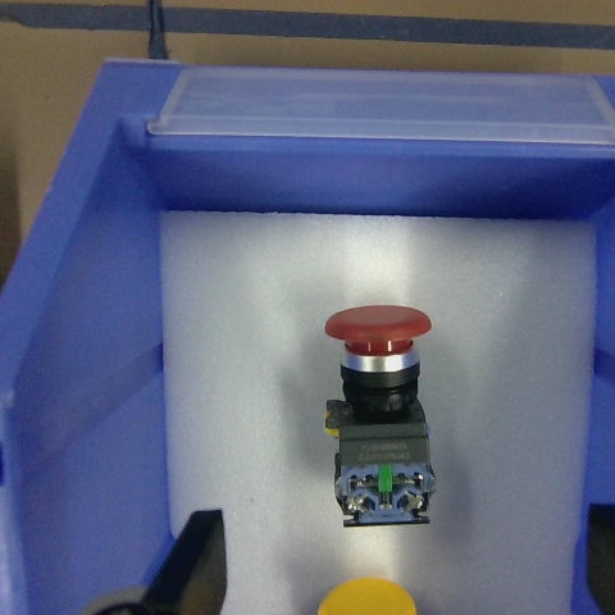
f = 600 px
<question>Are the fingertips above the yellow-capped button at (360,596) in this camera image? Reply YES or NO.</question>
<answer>YES.</answer>
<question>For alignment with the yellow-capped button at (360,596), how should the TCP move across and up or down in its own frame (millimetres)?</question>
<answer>11 left, then 67 down</answer>
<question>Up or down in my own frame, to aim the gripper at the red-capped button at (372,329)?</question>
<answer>up</answer>
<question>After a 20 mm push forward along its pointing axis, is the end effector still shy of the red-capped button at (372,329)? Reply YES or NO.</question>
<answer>YES.</answer>
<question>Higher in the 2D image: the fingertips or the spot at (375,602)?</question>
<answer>The fingertips.</answer>
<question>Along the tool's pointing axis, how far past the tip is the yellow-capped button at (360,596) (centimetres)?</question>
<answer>7.3</answer>
